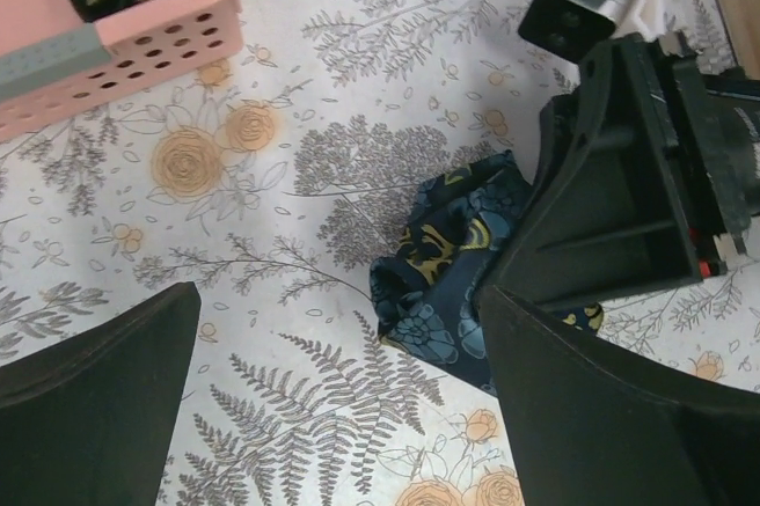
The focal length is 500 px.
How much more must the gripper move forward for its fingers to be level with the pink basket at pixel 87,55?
Approx. 3.9in
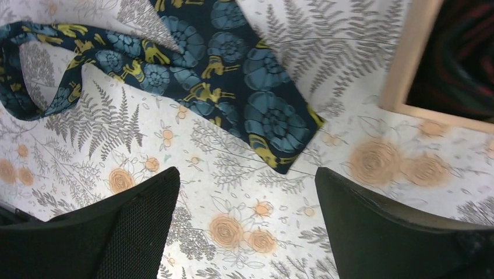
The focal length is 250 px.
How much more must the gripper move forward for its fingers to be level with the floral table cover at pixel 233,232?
Approx. 0.8in
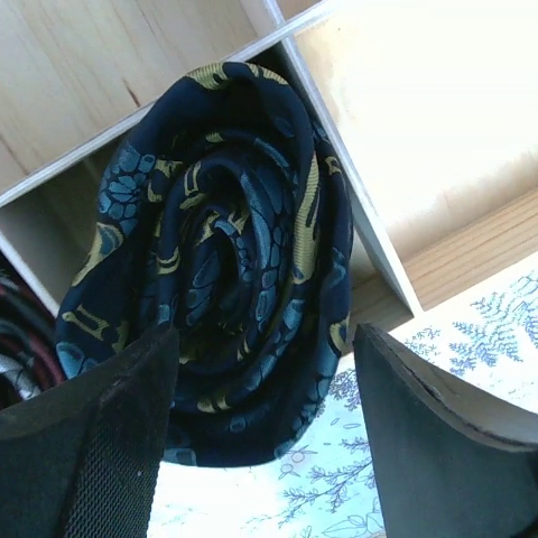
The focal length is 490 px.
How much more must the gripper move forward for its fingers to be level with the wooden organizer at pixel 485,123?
Approx. 4.0in
